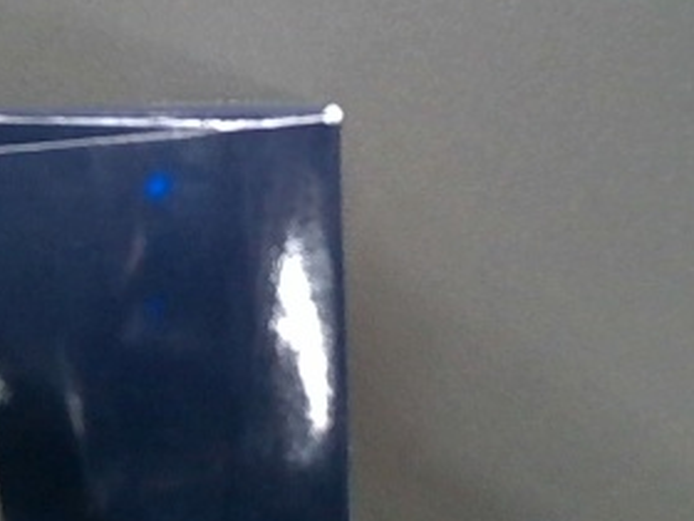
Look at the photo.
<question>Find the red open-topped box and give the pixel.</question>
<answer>Not found.</answer>
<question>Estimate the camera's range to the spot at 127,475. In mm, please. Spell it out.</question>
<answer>One hundred eighteen millimetres.</answer>
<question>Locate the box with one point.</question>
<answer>159,363</answer>
